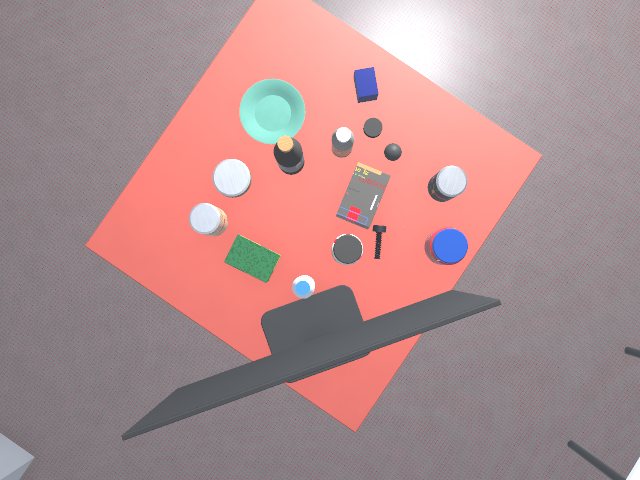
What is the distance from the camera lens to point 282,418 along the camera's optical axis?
228.5 cm

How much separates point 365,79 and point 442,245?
0.40m

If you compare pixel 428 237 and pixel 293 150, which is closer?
pixel 293 150

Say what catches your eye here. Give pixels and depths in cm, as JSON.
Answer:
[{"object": "bottle", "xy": [303, 286], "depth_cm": 136.8}]

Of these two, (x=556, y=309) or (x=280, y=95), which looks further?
(x=556, y=309)

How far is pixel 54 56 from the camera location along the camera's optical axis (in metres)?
2.34

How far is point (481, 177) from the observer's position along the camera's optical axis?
149.9 cm

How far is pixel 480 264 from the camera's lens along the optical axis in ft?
7.54

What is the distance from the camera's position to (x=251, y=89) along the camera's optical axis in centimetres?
149.0

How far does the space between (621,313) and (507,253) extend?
1.461ft

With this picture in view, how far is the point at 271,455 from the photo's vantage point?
2.28 meters

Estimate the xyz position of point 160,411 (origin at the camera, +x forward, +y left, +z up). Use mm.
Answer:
(1085, 263, -283)

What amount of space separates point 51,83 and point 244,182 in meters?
1.24

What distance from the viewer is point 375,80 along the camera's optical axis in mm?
1454

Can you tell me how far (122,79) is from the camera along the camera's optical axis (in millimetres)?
2332

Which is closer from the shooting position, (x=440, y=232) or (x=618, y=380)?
(x=440, y=232)

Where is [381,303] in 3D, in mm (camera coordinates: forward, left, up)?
(1491, -139, -144)

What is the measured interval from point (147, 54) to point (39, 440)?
4.606 feet
